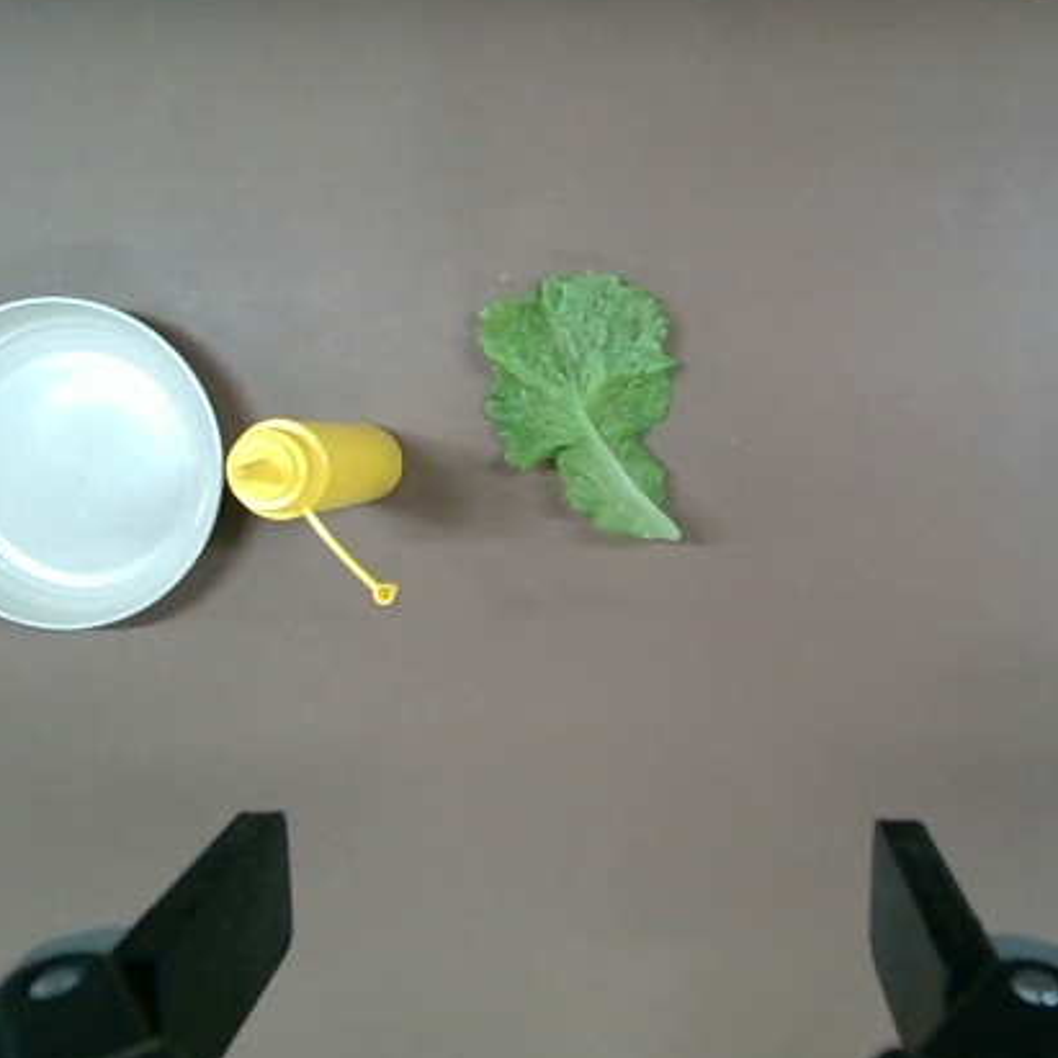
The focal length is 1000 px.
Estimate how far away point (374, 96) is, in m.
0.594
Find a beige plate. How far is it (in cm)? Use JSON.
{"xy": [63, 464], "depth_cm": 60.6}
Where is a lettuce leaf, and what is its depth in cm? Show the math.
Pixel: (577, 400)
Endpoints: (574, 276), (581, 516)
Span in the image = sqrt((581 - 574)**2 + (516 - 276)**2) = 240 px
Physical span ~ 14.1 cm
Distance = focal length * physical span / span in the image = 1000 * 14.1 / 240 = 58.8 cm
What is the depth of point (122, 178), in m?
0.601
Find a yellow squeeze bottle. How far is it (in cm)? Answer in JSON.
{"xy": [317, 467], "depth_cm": 43.7}
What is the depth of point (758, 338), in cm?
59.7
